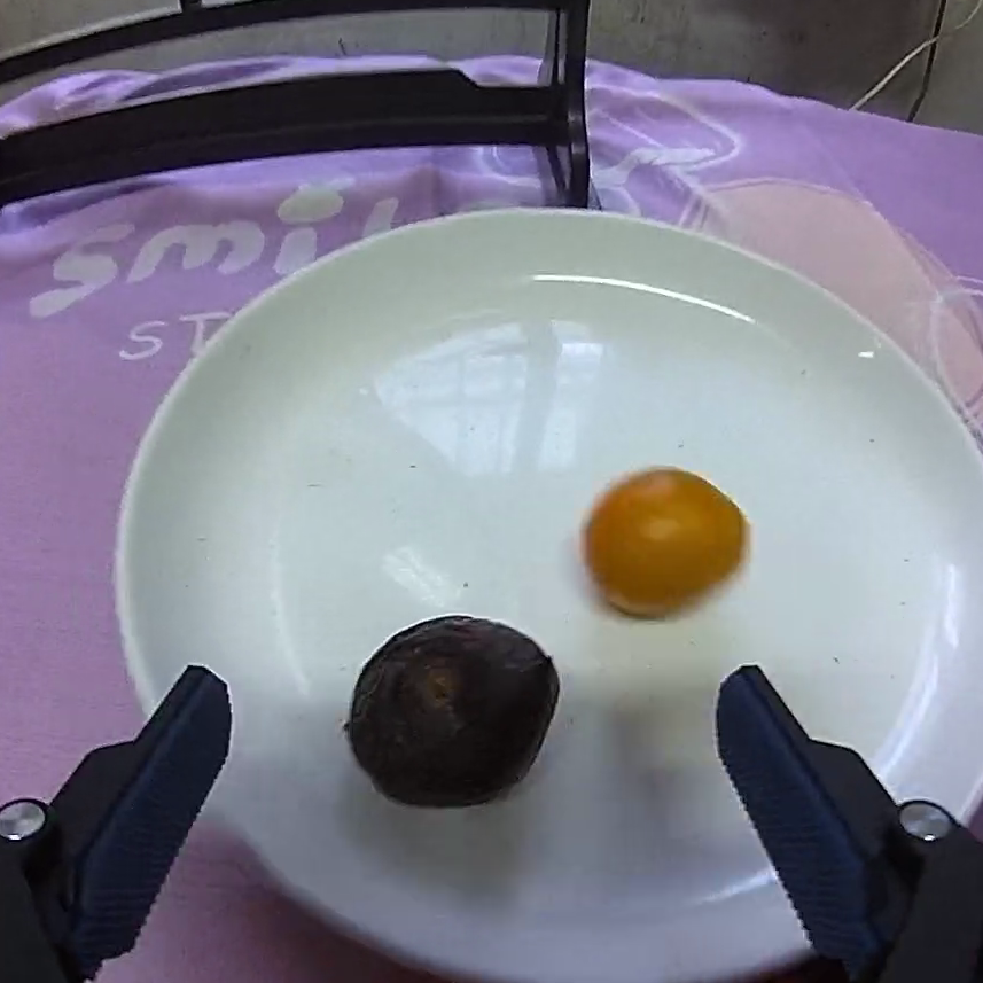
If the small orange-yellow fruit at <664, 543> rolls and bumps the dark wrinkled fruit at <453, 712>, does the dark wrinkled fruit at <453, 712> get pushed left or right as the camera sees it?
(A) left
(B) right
(A)
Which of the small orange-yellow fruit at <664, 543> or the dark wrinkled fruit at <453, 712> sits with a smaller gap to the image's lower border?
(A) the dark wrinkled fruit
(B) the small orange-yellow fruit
(A)
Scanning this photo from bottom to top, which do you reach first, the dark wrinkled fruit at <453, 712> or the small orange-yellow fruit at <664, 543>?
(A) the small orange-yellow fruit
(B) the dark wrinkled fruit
(B)
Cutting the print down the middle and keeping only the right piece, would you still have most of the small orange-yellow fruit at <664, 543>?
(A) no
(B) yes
(B)
